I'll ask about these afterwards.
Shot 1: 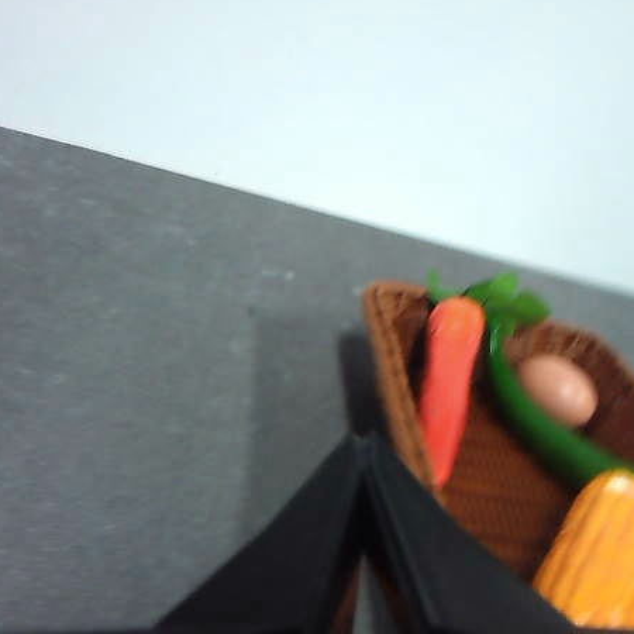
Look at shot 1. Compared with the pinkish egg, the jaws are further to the left in the image.
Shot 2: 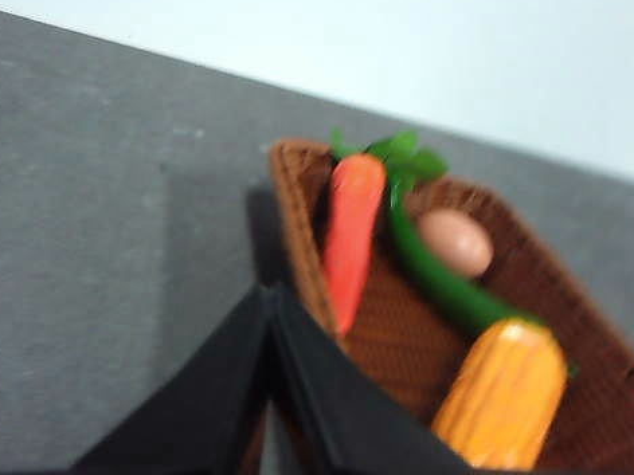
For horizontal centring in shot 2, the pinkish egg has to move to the left.
